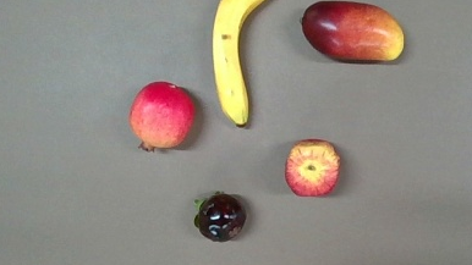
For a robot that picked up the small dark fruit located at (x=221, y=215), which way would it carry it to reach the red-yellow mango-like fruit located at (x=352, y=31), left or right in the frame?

Right

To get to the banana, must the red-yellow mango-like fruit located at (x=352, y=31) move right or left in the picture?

Left

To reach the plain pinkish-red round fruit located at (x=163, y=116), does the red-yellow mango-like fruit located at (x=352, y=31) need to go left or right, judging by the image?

Left

